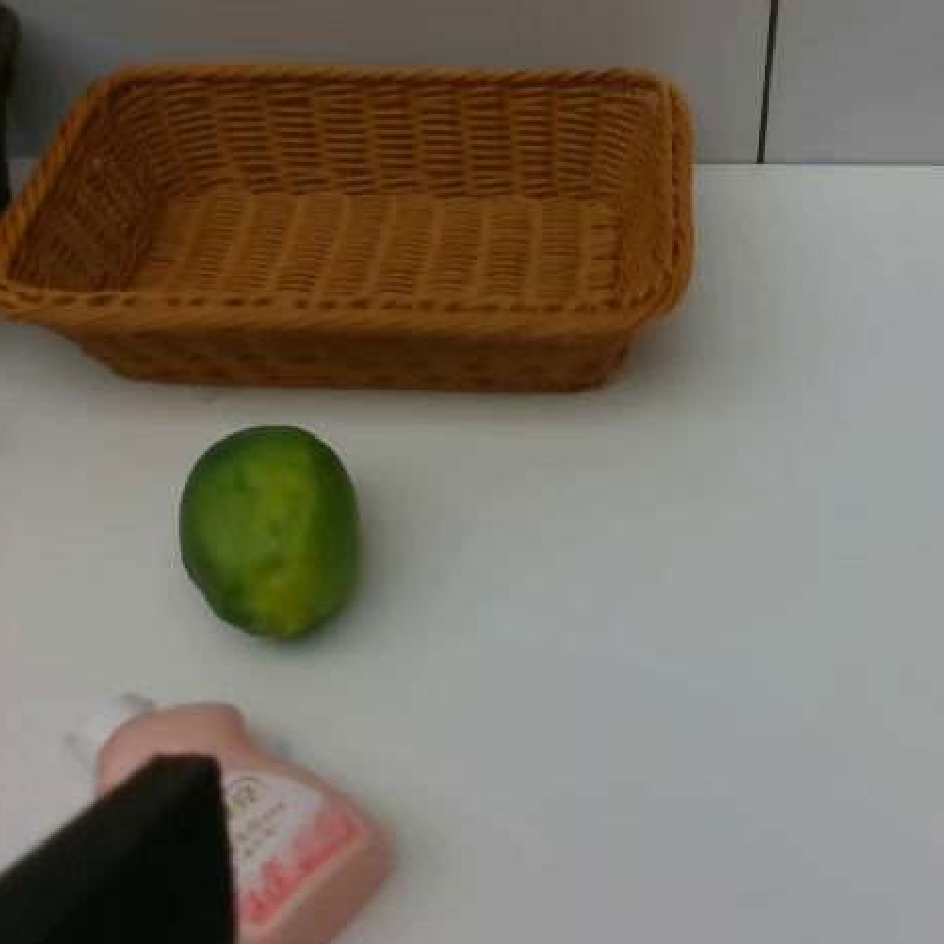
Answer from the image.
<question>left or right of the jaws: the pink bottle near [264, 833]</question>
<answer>Should be left.</answer>
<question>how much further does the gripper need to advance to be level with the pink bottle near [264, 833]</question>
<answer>Around 18.4 centimetres to go.</answer>
